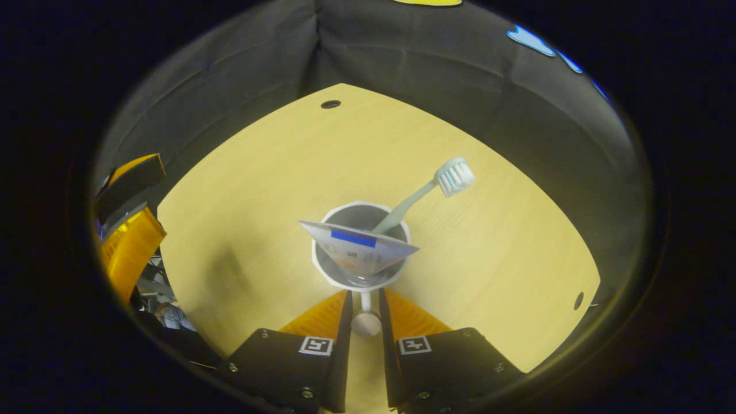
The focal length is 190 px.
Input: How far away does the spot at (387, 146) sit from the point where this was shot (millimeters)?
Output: 341 millimetres.
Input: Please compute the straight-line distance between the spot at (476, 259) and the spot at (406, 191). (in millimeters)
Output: 163 millimetres.
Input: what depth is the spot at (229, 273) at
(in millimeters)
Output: 234 millimetres.
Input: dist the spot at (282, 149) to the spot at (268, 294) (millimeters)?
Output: 325 millimetres.
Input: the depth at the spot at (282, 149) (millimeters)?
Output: 353 millimetres.
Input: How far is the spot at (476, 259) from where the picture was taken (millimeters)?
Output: 236 millimetres.
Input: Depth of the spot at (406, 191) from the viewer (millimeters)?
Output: 292 millimetres.
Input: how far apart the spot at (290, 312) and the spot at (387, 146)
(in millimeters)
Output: 365 millimetres.
